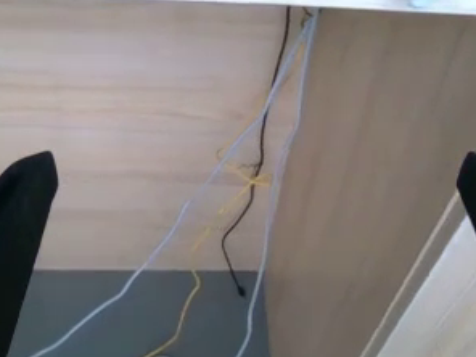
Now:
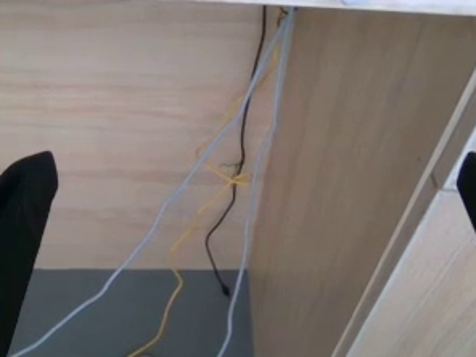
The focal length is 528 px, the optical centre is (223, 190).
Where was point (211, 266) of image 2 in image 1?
[227, 267]
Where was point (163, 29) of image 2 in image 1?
[186, 30]
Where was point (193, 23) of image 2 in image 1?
[216, 24]
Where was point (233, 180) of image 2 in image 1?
[253, 181]
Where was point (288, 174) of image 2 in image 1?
[311, 174]
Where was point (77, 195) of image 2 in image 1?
[96, 196]
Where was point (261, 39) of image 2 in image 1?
[284, 39]
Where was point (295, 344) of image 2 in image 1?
[319, 344]
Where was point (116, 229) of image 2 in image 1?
[133, 229]
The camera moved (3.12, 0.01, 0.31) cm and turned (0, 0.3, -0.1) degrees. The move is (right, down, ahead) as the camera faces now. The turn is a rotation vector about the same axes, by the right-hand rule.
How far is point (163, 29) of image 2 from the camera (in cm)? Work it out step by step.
Same point in image 1: (186, 30)
Lens distortion: small
With the camera's turn undone = (186, 30) rotated by (0, -0.3, 0.1) degrees = (184, 30)
Shift in x = 184 - 163 = 21 px
Pixels from centre = 184 - 223 = -39 px
Depth = (focal length * move right - pixels from centre * move ahead) / shift = (528 * 3.12 - (-39) * 0.31) / 21 = (1647.36 - (-12.09)) / 21 = 1659.45 / 21 = 79.0 cm
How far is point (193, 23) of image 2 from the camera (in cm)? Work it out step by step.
Same point in image 1: (216, 24)
Lens distortion: small
With the camera's turn undone = (216, 24) rotated by (0, -0.3, 0.1) degrees = (214, 24)
Shift in x = 214 - 193 = 21 px
Pixels from centre = 214 - 223 = -9 px
Depth = (focal length * move right - pixels from centre * move ahead) / shift = (528 * 3.12 - (-9) * 0.31) / 21 = (1647.36 - (-2.79)) / 21 = 1650.15 / 21 = 78.6 cm
